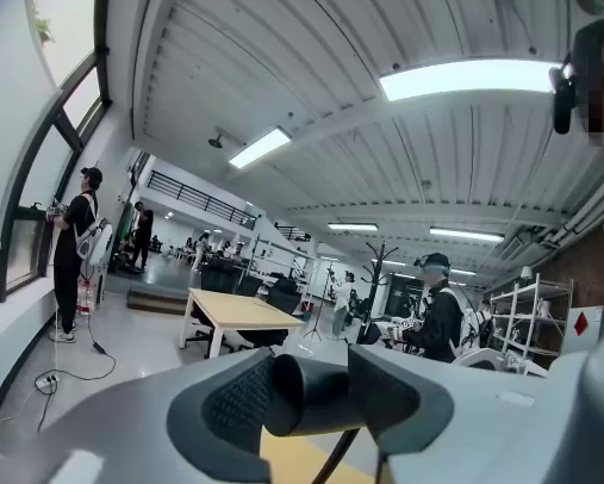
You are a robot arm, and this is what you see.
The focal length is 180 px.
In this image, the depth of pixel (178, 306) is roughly 107.7in.
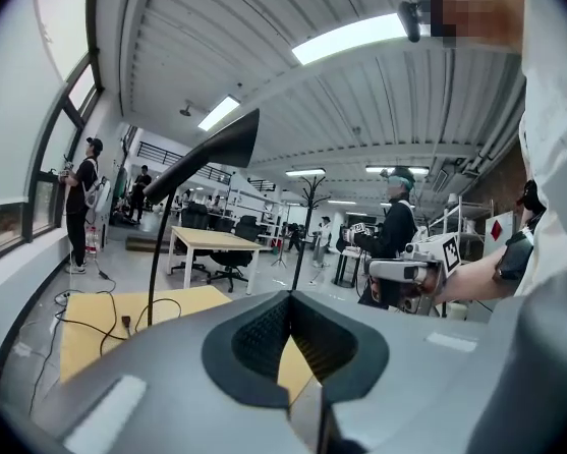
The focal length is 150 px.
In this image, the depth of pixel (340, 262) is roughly 131.8in.
